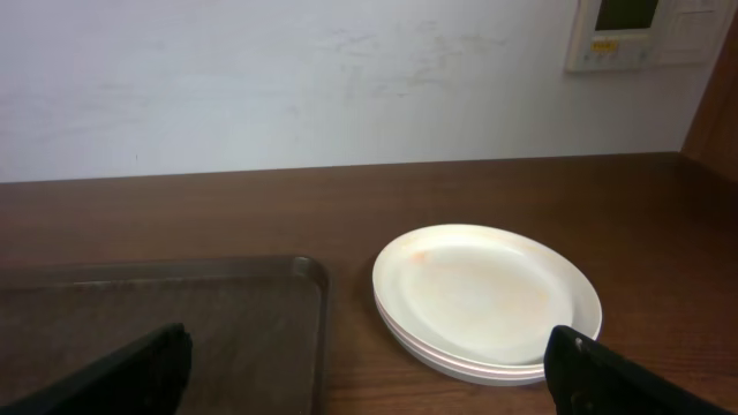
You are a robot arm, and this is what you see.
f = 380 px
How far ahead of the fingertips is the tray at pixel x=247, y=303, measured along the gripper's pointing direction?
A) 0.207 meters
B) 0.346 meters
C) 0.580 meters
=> A
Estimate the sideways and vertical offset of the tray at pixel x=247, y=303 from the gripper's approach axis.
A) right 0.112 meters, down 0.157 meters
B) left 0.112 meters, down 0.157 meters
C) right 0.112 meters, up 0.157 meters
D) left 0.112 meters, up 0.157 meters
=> B
